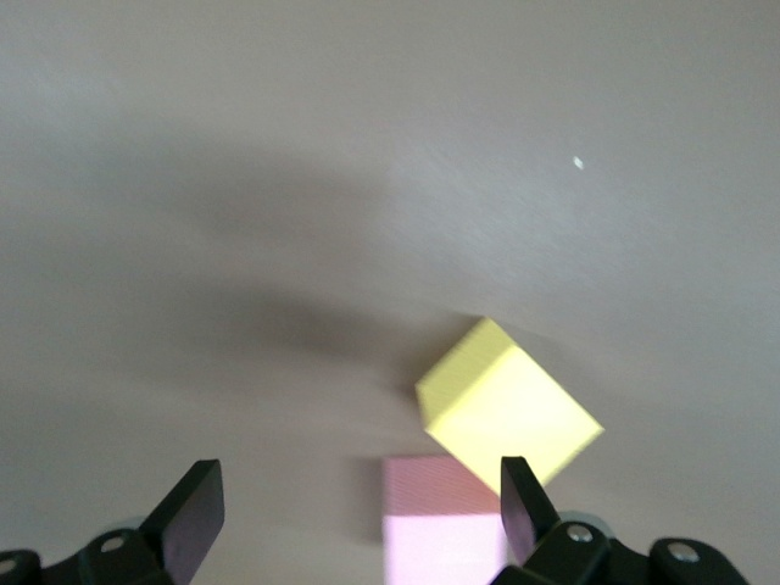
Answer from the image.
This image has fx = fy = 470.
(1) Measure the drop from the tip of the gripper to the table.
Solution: 12 cm
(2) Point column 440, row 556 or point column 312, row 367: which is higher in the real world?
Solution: Point column 440, row 556
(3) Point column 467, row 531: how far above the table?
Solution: 5 cm
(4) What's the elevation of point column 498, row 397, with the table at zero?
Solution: 6 cm
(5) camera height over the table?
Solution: 26 cm
